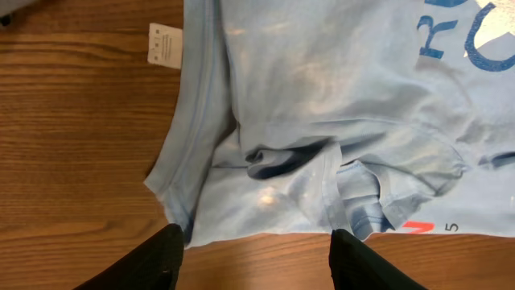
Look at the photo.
What lateral offset separates the T-shirt @ (x=342, y=130) from the gripper's fingertips? Measure in m. right by 0.07
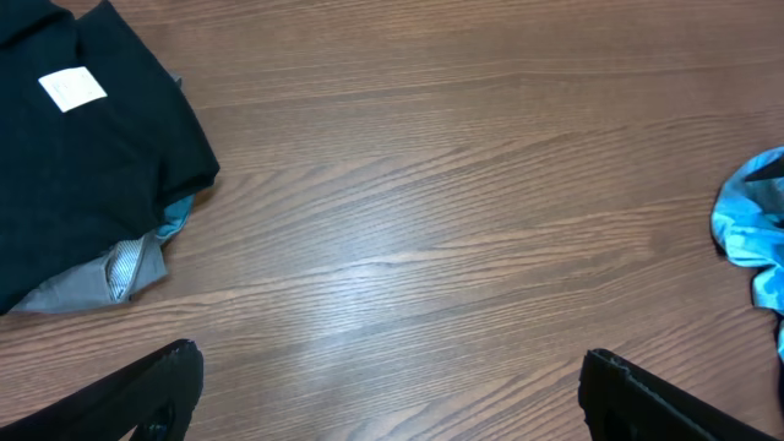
What lateral offset separates the black garment @ (x=102, y=161) from the gripper's fingertips? Measure in m. left by 0.22
